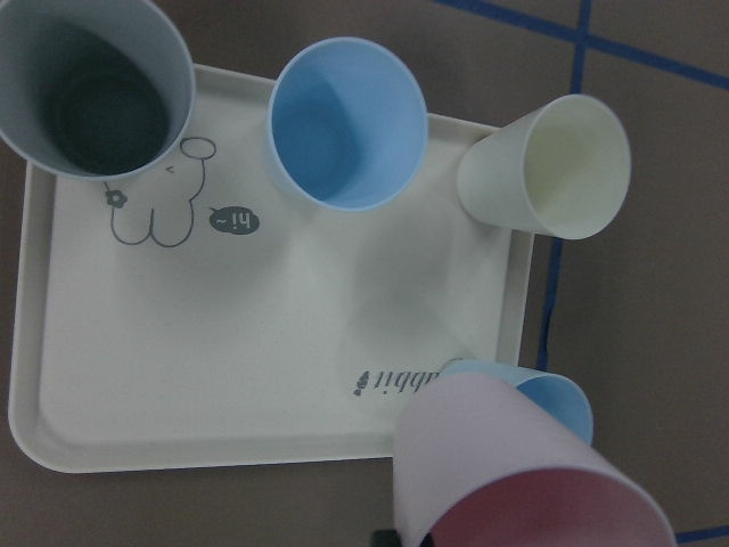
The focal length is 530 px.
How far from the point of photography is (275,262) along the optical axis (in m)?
0.318

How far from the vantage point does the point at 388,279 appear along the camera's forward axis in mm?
345

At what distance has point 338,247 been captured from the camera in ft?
1.084

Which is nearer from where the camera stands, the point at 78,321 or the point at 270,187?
the point at 78,321

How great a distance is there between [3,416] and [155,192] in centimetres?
14.1

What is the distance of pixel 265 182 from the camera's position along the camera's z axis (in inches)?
12.27

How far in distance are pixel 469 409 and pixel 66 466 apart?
22.7cm

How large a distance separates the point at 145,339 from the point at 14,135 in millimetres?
129

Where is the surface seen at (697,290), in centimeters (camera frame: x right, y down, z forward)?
(28.4, 1.1, 45.2)

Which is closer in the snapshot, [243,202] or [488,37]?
[243,202]

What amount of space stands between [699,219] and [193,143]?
40.8 cm

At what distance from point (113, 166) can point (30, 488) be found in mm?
177

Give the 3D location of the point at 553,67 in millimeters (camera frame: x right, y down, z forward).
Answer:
(135, -150, 379)

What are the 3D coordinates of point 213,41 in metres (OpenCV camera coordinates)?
(-0.085, -0.132, 0.296)

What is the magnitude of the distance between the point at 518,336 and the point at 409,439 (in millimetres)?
222

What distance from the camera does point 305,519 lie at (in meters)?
0.339

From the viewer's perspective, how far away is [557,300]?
1.307ft

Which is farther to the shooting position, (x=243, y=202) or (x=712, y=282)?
(x=712, y=282)

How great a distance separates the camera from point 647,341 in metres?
0.435

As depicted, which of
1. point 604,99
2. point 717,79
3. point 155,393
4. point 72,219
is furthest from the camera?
point 717,79

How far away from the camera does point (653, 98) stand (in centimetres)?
41.7

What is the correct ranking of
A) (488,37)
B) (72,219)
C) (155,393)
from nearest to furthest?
(72,219) < (155,393) < (488,37)

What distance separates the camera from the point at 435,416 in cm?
18.0
